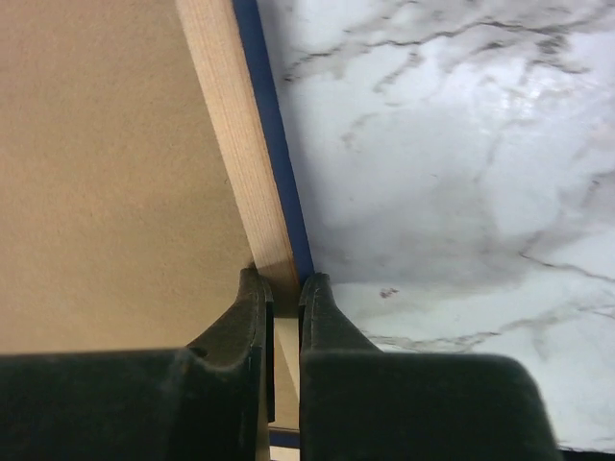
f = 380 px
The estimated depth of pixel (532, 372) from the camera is 160 mm.
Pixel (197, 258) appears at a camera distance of 153 mm.
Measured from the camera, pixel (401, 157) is 120 mm away.
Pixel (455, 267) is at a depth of 138 mm.
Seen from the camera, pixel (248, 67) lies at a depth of 102 mm.
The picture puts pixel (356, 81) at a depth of 110 mm.
